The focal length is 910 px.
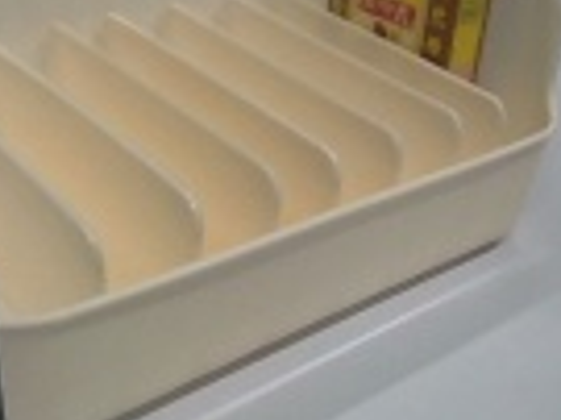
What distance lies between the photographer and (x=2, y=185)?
0.252 metres

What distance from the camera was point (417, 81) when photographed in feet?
1.083

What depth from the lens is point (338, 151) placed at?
287 millimetres

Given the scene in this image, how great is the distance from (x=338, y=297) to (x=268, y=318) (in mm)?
30

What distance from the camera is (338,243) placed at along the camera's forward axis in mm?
263

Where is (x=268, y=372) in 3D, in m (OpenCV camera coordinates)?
(-0.003, 0.049, 0.272)

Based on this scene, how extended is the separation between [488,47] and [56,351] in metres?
0.206

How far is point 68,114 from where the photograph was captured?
0.900 feet

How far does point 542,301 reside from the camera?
0.313 m

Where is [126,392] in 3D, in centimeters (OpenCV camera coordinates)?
(-4.0, 4.9, 24.0)

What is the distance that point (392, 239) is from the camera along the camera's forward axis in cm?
28.1

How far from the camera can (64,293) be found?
23.9cm

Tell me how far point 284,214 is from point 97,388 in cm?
6.7

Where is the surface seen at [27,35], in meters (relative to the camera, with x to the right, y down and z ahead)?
(-0.086, -0.059, 0.321)

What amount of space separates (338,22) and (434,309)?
4.81 inches

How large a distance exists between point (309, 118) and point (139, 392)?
10.6 cm

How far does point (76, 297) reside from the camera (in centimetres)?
23.4
